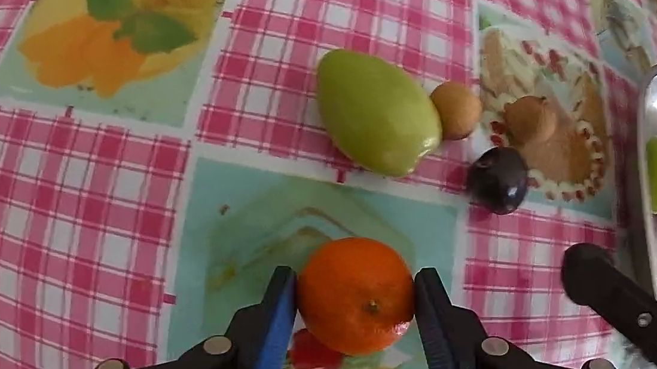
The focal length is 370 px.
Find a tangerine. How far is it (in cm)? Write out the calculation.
Pixel: (356, 295)
Endpoints: (297, 299), (413, 294)
Size in pixels = sqrt((413 - 297)^2 + (299 - 294)^2) = 116 px
True size ≈ 3.7 cm
Depth = focal length * true size / size in pixels = 370 * 3.7 / 116 = 11.8 cm
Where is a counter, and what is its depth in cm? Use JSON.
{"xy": [46, 178], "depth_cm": 11.4}
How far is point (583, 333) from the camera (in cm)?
16.8
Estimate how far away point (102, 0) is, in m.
0.134
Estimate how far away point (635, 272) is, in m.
0.189
